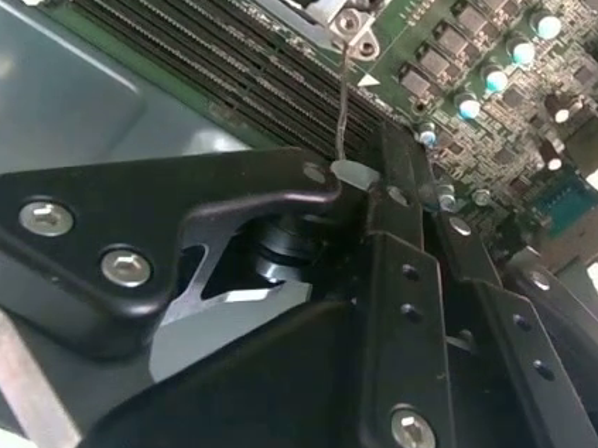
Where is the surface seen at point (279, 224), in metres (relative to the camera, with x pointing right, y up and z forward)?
(-0.004, 0.000, 0.107)

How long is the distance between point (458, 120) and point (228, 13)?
0.101m

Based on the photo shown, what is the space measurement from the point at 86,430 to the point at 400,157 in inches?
3.89

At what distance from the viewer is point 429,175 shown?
0.140 m

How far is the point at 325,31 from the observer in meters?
0.207

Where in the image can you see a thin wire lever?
(342,110)

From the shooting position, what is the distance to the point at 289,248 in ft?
0.361

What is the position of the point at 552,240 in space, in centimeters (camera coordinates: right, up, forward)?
(11.2, -0.8, 23.9)

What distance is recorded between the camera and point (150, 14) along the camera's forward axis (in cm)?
21.0

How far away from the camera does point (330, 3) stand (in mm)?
196

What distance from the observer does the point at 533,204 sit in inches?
9.64

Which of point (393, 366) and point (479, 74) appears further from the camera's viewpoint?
point (479, 74)

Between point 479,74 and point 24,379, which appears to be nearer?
point 24,379

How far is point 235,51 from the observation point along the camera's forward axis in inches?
8.49

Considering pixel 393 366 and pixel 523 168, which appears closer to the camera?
pixel 393 366

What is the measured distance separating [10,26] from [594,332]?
0.216 meters

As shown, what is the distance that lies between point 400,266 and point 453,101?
0.148 m

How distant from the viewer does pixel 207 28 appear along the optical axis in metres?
0.211
